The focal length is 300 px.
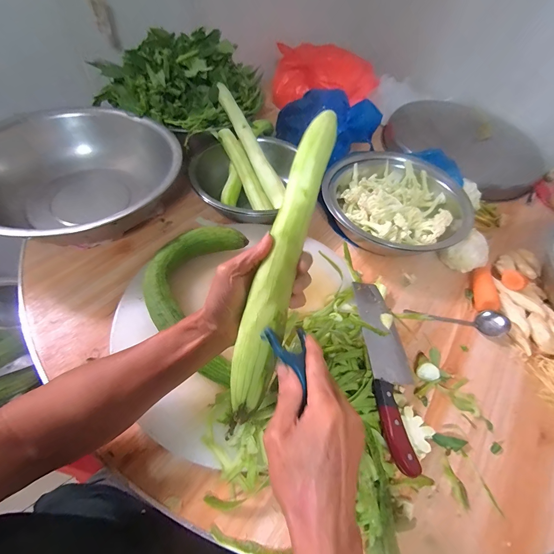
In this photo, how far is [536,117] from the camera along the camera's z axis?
906mm

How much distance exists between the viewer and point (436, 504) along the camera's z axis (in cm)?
38.3

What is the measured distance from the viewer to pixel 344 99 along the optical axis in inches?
25.67

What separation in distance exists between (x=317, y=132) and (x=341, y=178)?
0.285 meters

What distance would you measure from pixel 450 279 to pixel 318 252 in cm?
28.0

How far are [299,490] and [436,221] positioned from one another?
1.848ft

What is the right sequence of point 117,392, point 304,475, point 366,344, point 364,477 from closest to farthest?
point 304,475
point 117,392
point 364,477
point 366,344

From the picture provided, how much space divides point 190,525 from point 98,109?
2.504 feet

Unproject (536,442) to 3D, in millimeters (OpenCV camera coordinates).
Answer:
(383, 245, 439)

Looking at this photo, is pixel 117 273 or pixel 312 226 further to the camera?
pixel 312 226

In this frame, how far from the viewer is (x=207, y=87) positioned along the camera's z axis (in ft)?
2.181

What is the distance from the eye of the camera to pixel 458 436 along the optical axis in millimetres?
426

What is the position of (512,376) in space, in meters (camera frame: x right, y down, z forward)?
(0.391, 0.165, 0.493)

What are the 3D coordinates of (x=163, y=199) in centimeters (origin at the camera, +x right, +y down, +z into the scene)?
(-25.1, -17.3, 65.9)

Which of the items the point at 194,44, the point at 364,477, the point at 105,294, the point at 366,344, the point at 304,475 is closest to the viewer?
the point at 304,475

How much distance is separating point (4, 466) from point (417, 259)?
0.687m

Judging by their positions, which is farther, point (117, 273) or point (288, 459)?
point (117, 273)

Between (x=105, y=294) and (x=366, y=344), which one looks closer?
(x=366, y=344)

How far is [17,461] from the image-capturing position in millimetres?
277

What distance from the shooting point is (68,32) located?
0.743m

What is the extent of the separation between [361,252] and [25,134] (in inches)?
27.66

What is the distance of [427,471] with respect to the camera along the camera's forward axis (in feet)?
1.339

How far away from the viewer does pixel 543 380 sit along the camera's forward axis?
485 millimetres
